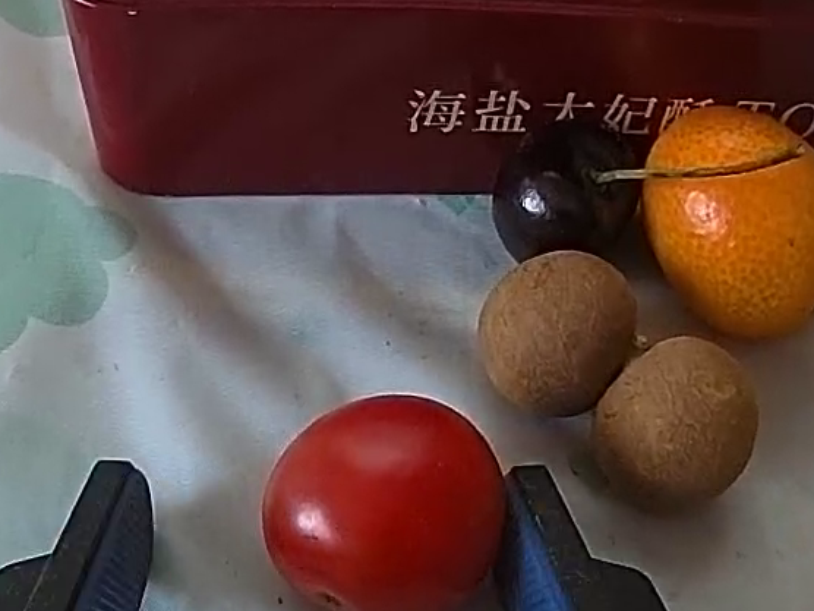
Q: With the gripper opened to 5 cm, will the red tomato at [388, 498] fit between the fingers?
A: yep
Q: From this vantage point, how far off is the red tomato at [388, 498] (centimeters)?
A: 10.3 cm
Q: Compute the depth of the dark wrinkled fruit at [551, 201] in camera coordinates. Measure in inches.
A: 5.5 in
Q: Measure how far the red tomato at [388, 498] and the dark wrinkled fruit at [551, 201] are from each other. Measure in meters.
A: 0.060 m
